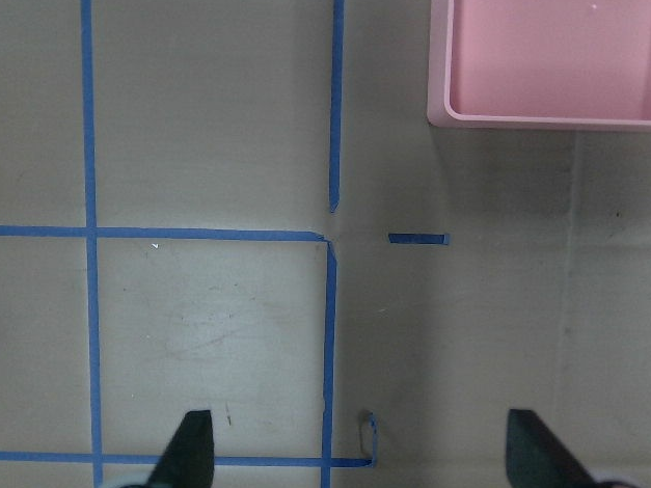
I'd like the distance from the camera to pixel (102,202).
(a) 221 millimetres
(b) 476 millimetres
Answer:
(b) 476 millimetres
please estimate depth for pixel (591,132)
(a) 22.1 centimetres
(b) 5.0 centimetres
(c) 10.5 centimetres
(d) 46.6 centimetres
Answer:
(d) 46.6 centimetres
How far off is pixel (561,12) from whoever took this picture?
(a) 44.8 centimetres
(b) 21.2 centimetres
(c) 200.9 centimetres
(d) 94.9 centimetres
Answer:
(a) 44.8 centimetres
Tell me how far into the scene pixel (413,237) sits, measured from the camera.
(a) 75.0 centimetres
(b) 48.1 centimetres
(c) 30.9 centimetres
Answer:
(b) 48.1 centimetres
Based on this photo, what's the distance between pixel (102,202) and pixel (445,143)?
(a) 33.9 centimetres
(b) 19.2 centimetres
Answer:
(a) 33.9 centimetres
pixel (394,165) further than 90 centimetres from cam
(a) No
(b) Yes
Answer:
(a) No
